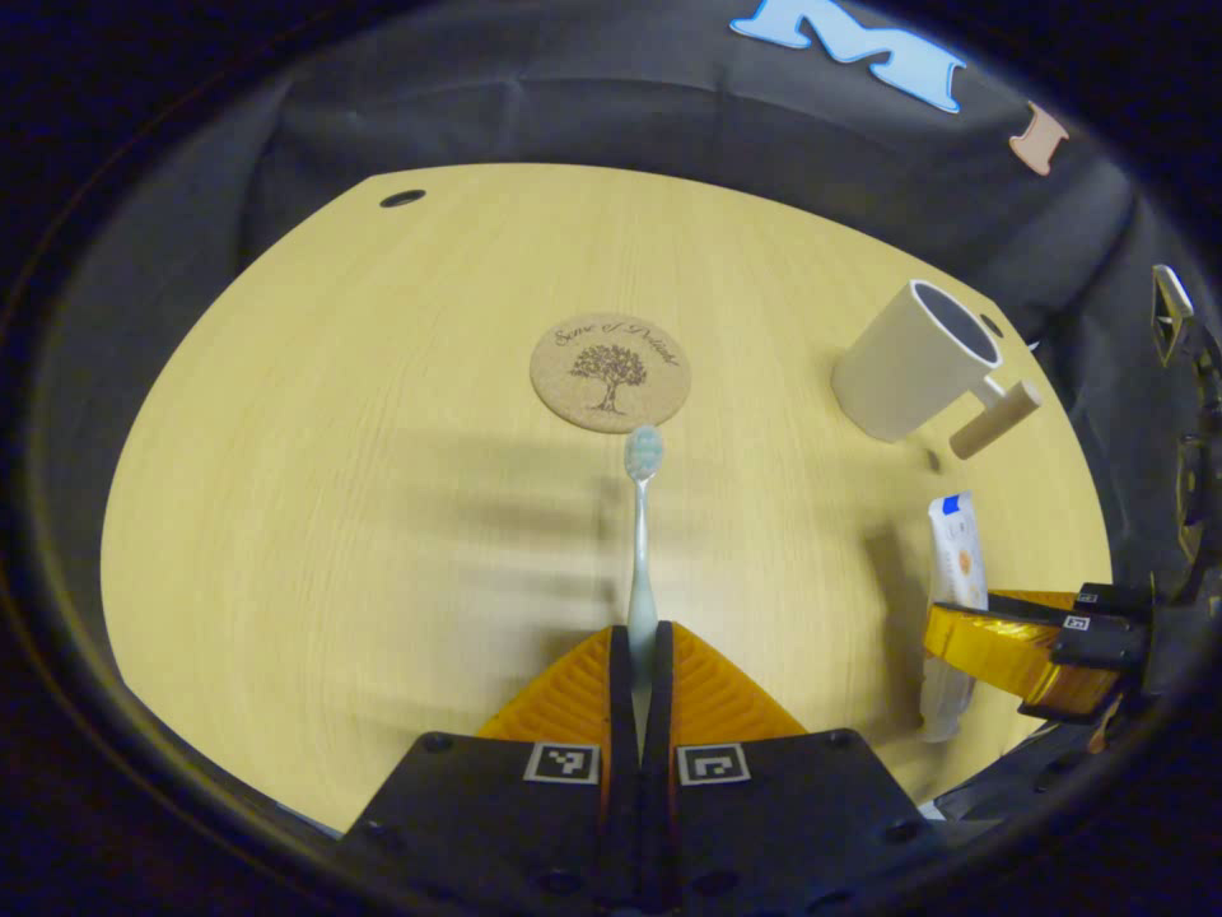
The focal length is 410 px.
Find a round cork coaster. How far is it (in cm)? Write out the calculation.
Pixel: (610, 373)
Edges: (531, 373), (689, 373)
Size in the image = 689 − 531 = 158 px
Real size ≈ 10.1 cm
Distance from the camera = focal length × real size / size in the image = 410 × 10.1 / 158 = 26.2 cm
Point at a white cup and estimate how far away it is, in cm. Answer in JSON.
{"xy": [922, 358], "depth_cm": 21.2}
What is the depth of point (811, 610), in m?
0.195
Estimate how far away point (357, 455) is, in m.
0.185
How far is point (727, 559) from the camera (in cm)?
20.1
